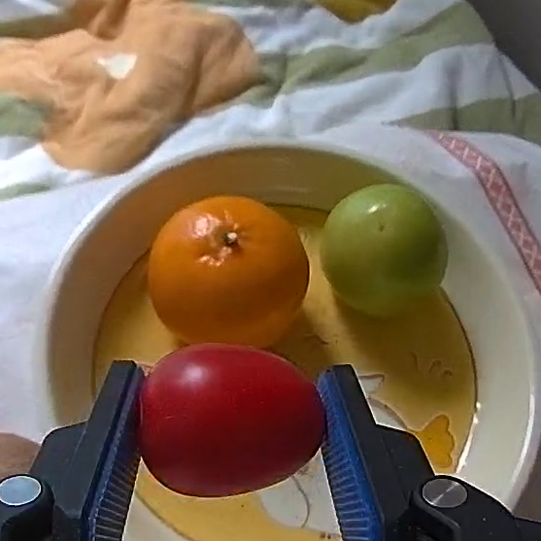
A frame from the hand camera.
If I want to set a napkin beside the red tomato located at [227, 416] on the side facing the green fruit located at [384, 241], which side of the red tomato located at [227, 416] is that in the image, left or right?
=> right
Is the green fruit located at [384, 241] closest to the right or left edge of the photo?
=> right
